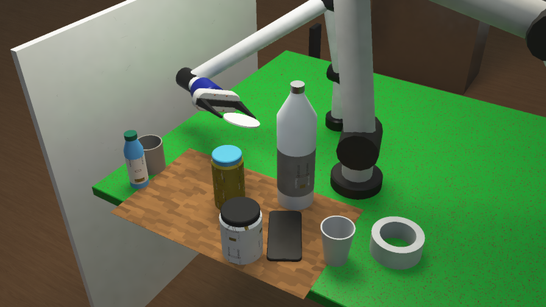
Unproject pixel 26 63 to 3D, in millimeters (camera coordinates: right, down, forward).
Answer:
(-566, -206, 1250)

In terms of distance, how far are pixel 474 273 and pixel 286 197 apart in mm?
435

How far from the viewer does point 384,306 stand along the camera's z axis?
41.45 inches

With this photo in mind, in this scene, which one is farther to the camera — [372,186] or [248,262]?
[372,186]

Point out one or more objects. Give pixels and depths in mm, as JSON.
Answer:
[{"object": "phone", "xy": [284, 236], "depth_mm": 1198}, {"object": "jar", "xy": [227, 173], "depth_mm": 1203}, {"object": "bottle", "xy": [135, 161], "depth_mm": 1302}]

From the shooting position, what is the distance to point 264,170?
140.7 cm

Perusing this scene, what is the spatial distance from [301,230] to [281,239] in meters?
0.054

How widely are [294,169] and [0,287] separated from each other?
4.730ft

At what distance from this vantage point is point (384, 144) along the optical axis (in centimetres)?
150.1

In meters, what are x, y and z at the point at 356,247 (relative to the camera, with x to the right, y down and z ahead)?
(0.182, 0.204, 1.181)

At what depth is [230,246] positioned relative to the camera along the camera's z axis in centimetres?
111.1

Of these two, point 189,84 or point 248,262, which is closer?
point 248,262

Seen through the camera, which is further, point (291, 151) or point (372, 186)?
point (372, 186)

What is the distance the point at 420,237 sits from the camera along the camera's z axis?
113.6 centimetres

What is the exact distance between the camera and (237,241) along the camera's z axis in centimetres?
109.6

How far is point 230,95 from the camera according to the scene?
1.375 meters

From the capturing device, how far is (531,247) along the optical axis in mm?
1176

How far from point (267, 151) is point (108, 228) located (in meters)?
0.576
